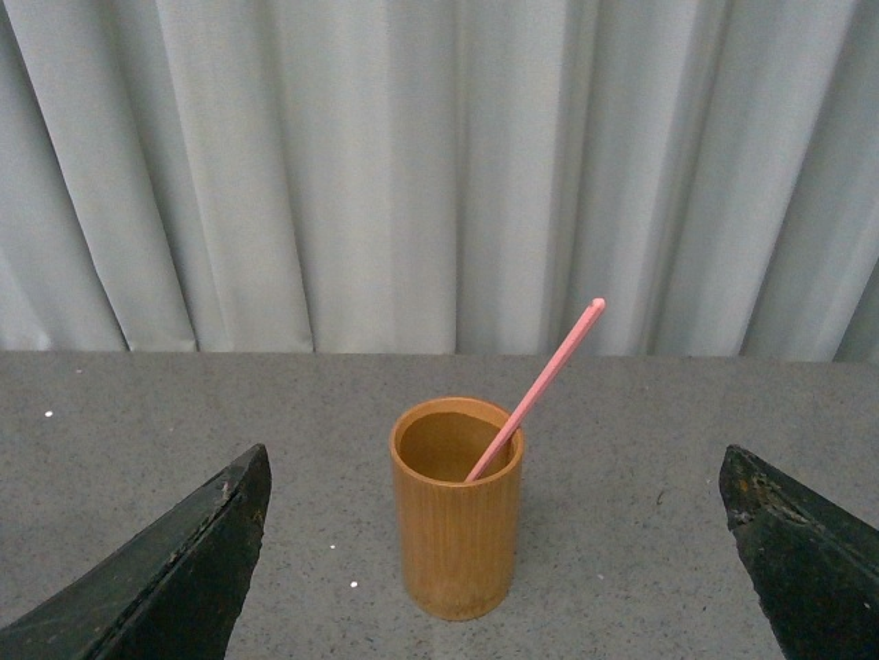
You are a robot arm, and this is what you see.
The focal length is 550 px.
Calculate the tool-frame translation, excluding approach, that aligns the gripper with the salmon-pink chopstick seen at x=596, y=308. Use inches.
3.1 inches to the right, 2.7 inches down.
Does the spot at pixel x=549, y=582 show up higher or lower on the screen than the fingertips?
Lower.
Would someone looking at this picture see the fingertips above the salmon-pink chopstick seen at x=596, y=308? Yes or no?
No.
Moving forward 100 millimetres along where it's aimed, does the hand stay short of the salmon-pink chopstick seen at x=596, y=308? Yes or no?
Yes.
